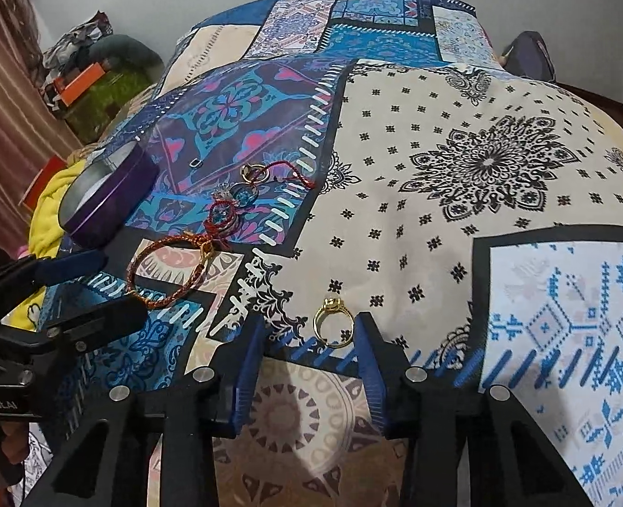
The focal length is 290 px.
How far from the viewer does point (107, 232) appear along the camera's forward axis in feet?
0.593

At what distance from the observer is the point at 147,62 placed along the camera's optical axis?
1.239 m

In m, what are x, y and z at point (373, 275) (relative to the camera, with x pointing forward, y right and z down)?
(0.139, 0.031, 0.011)

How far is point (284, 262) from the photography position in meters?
0.146

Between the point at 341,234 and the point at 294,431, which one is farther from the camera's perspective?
the point at 341,234

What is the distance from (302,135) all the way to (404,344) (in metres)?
0.162

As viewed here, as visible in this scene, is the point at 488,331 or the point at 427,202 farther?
the point at 427,202

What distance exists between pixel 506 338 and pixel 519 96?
7.14 inches

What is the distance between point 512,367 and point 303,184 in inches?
6.31

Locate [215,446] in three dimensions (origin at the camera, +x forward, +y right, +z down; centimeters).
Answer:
(9.8, -4.1, 8.4)

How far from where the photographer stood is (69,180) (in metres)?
0.428

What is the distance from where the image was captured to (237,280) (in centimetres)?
14.5

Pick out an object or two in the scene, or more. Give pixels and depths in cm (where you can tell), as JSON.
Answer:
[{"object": "bed", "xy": [476, 162], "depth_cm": 14.0}, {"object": "gold ring", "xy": [333, 329]}]

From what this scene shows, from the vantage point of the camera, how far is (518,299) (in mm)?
78

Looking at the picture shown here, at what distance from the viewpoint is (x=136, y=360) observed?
0.416 feet

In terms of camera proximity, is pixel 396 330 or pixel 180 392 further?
pixel 396 330

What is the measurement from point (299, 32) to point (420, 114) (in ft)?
1.590

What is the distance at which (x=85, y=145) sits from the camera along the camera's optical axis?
1.344 m
